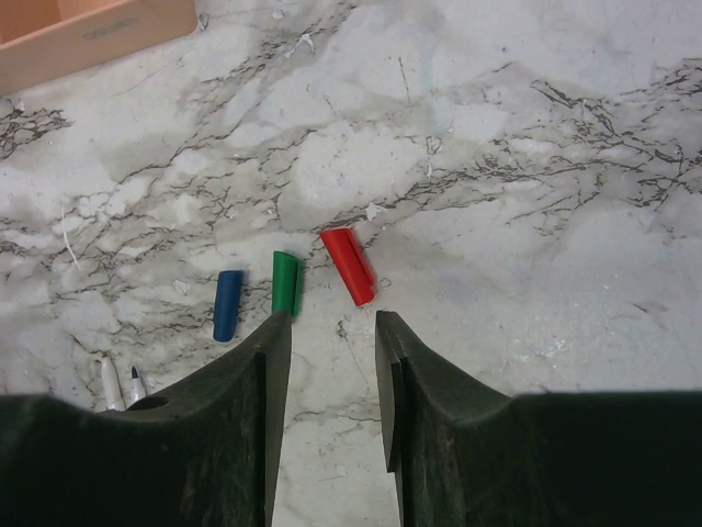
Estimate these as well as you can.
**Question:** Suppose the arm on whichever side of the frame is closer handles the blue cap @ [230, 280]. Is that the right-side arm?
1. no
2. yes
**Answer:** 1

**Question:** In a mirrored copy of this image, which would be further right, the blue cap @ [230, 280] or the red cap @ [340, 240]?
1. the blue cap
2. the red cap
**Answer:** 1

